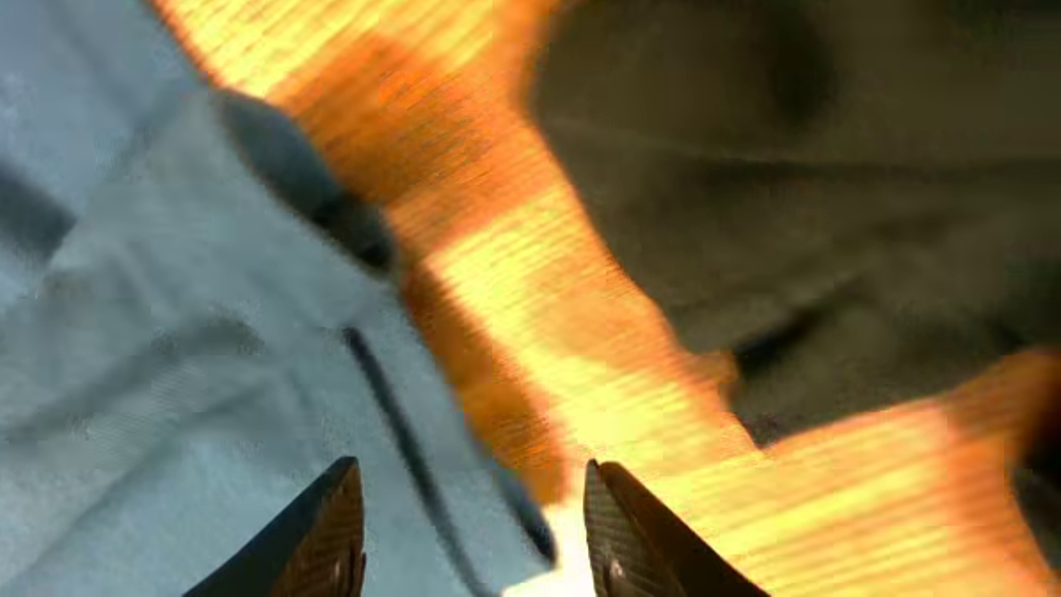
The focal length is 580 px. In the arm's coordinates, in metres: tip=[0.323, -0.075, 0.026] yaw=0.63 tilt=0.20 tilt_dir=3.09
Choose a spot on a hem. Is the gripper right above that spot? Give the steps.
Hem: pixel (430, 473)
Going straight down, the gripper lands at: (512, 380)
Error right in the picture ≈ -0.019 m
Error up in the picture ≈ -0.027 m
Picture right, in the arm's axes = (cos(yaw), sin(yaw)) = (cos(0.63), sin(0.63)) = (0.808, 0.589)
Picture up, in the arm's axes = (-sin(yaw), cos(yaw)) = (-0.589, 0.808)
Move = error right × picture right + error up × picture up = -0.019 × (0.808, 0.589) + (-0.027) × (-0.589, 0.808) = (0.001, -0.033) m
Goal = tip + move = (0.323, -0.075) + (0.001, -0.033) = (0.324, -0.108) m
Distance to move = √(0.001² + (-0.033)²) = 0.033 m
Lined up (within 0.02 m)? 0.033 ≥ 0.02, so no
